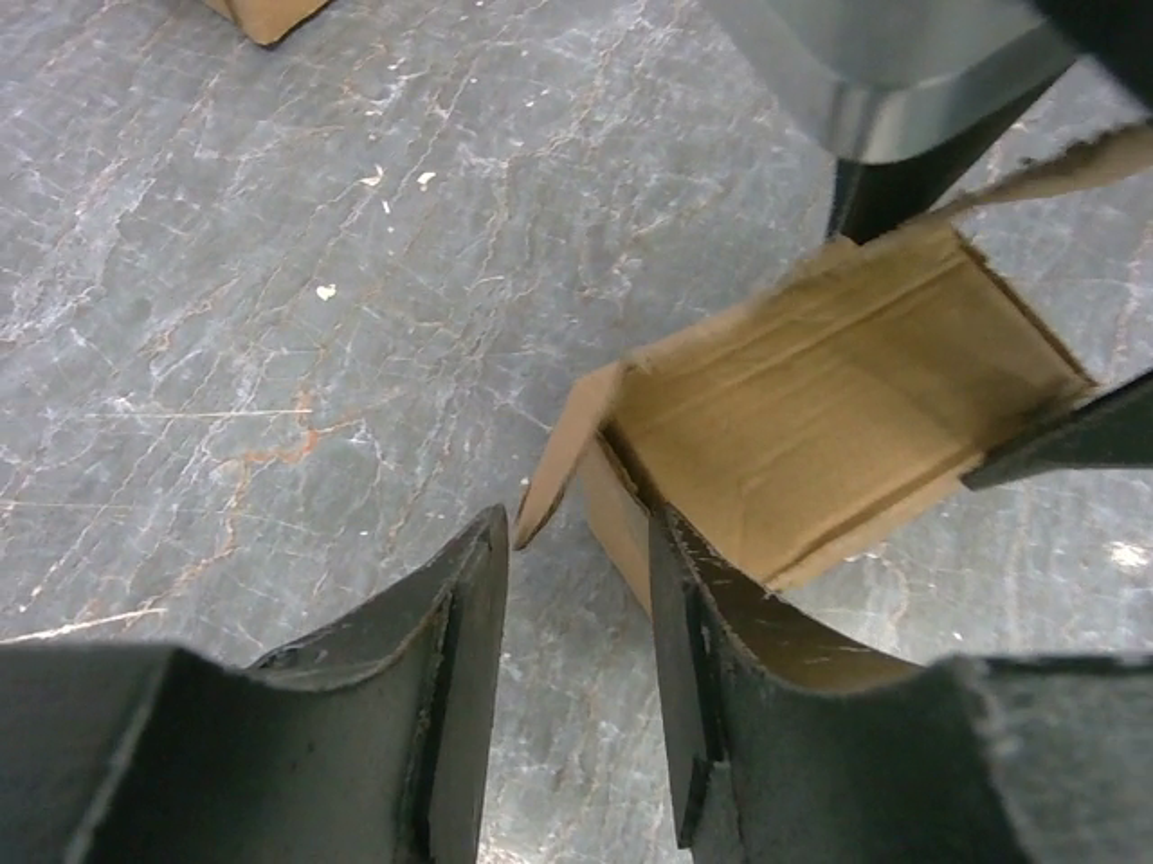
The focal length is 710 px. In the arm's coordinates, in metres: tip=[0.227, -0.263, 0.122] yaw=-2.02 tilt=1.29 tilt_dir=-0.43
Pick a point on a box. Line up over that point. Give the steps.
Box: at (802, 422)
Spot straight below the gripper: (599, 617)
Offset right in the image ≈ 0.052 m
Offset up in the image ≈ 0.027 m
Image right, in the arm's axes = (cos(yaw), sin(yaw)) = (cos(-2.02), sin(-2.02)) = (-0.434, -0.901)
Image up, in the arm's axes = (-sin(yaw), cos(yaw)) = (0.901, -0.434)
Move = offset right · image right + offset up · image up = 0.052 · (-0.434, -0.901) + 0.027 · (0.901, -0.434) = (0.002, -0.059) m
New position = tip + move = (0.227, -0.263) + (0.002, -0.059) = (0.229, -0.322) m
Length of the move = √(0.002² + (-0.059)²) = 0.059 m
Already lined up (within 0.02 m)? 0.059 ≥ 0.02, so no
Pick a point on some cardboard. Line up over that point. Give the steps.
Cardboard: at (258, 27)
Spot straight below the gripper: (599, 617)
Offset right in the image ≈ -0.165 m
Offset up in the image ≈ 0.286 m
Image right, in the arm's axes = (cos(yaw), sin(yaw)) = (cos(-2.02), sin(-2.02)) = (-0.434, -0.901)
Image up, in the arm's axes = (-sin(yaw), cos(yaw)) = (0.901, -0.434)
Move = offset right · image right + offset up · image up = -0.165 · (-0.434, -0.901) + 0.286 · (0.901, -0.434) = (0.329, 0.025) m
New position = tip + move = (0.227, -0.263) + (0.329, 0.025) = (0.556, -0.238) m
Length of the move = √(0.329² + 0.025²) = 0.330 m
Already lined up (within 0.02 m)? 0.330 ≥ 0.02, so no
